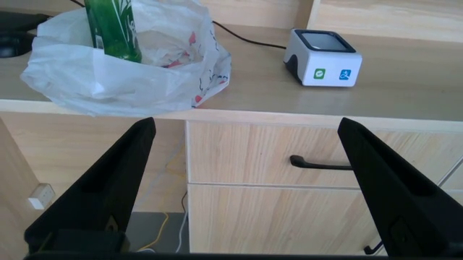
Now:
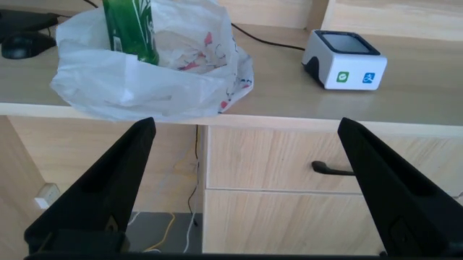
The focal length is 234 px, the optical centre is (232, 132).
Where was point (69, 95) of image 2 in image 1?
[41, 88]
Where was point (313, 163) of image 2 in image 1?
[291, 157]
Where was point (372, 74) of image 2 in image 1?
[349, 71]
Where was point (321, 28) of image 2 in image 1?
[306, 28]
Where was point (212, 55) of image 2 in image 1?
[195, 54]
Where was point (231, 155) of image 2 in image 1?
[210, 150]
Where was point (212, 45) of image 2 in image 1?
[195, 44]
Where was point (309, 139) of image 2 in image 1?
[285, 134]
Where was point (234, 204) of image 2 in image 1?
[217, 198]
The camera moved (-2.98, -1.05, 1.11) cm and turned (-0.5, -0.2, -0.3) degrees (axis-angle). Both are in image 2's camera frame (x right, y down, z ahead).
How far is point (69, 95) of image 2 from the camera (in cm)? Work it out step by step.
Match in image 1: (41, 88)
Lens distortion: small
With the camera's turn undone = (41, 88) rotated by (0.5, 0.2, 0.3) degrees = (42, 85)
Parallax in x = 42 - 69 = -27 px
Pixels from centre = 42 - 232 = -190 px
Depth = (focal length * move right - pixels from centre * move ahead) / parallax = (234 * (-2.98) - (-190) * 1.11) / (-27) = (-697.32 - (-210.9)) / (-27) = -486.42 / (-27) = 18.0 cm
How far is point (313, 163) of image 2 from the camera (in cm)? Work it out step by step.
Match in image 1: (291, 157)
Lens distortion: small
With the camera's turn undone = (291, 157) rotated by (0.5, 0.2, 0.3) degrees = (292, 155)
Parallax in x = 292 - 313 = -21 px
Pixels from centre = 292 - 232 = 60 px
Depth = (focal length * move right - pixels from centre * move ahead) / parallax = (234 * (-2.98) - 60 * 1.11) / (-21) = (-697.32 - 66.6) / (-21) = -763.92 / (-21) = 36.4 cm
